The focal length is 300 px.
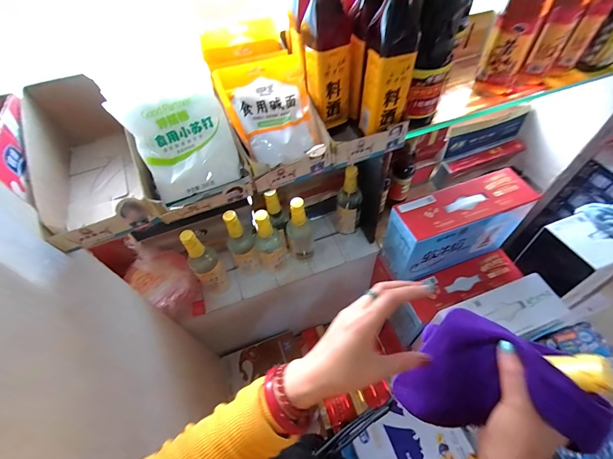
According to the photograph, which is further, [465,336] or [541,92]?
[541,92]

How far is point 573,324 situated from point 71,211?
5.098 feet

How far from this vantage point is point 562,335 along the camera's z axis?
1115 millimetres

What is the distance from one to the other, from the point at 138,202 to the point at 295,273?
20.20 inches

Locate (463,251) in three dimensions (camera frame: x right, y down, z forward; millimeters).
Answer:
(410, 57, 782)

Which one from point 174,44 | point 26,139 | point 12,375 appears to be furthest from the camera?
point 174,44

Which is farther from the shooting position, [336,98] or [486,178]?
[486,178]

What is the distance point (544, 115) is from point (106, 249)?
1.238m

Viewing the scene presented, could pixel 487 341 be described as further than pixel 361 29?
No

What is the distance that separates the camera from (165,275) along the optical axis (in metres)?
0.728

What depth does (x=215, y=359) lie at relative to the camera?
918 millimetres

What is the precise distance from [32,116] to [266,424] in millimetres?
489

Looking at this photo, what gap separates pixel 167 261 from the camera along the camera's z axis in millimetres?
772

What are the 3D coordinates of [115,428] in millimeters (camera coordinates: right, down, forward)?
(-252, 262, 395)

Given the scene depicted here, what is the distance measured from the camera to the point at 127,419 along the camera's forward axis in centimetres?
42.3

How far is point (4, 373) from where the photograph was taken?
0.891ft

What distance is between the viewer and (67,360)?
0.351m

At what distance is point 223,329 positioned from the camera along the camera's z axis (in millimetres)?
859

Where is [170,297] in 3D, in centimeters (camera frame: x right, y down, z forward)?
(-31.7, 15.7, 69.7)

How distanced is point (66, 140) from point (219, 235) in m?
0.399

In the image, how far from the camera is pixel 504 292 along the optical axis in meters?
0.695

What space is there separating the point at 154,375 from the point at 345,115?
57.6 cm

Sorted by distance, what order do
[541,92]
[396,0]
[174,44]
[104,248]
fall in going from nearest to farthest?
[396,0], [541,92], [104,248], [174,44]
